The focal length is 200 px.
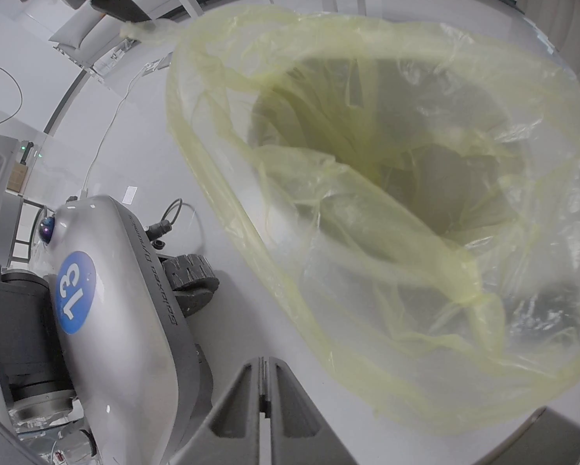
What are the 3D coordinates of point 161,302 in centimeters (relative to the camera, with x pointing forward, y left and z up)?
(18.4, 13.9, -7.4)

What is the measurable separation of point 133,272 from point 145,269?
18 mm

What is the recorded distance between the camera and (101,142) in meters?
0.684

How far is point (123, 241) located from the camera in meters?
0.188

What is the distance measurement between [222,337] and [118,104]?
1.241 meters

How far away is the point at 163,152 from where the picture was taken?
52.6cm

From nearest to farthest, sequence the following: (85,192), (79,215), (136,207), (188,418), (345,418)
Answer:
(188,418)
(79,215)
(345,418)
(136,207)
(85,192)

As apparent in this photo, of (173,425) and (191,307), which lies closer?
(173,425)

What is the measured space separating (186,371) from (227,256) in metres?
0.243

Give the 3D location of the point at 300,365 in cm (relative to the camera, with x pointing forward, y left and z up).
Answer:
(30.3, -2.4, -22.5)

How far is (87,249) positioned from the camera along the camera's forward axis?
167mm

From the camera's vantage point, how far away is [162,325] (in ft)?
0.535

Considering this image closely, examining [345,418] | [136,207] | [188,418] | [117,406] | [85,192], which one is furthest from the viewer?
[85,192]

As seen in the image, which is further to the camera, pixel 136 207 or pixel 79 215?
pixel 136 207

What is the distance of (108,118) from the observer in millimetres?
735

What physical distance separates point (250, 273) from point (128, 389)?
267mm

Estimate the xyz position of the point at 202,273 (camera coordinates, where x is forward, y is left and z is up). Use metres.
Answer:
(0.301, 0.140, -0.064)

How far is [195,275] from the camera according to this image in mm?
287

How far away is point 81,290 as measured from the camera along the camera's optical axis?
0.146 metres

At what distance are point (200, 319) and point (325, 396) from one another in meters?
0.280

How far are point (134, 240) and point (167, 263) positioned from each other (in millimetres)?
80

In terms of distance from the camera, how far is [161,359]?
0.145m

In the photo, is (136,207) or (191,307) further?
(136,207)
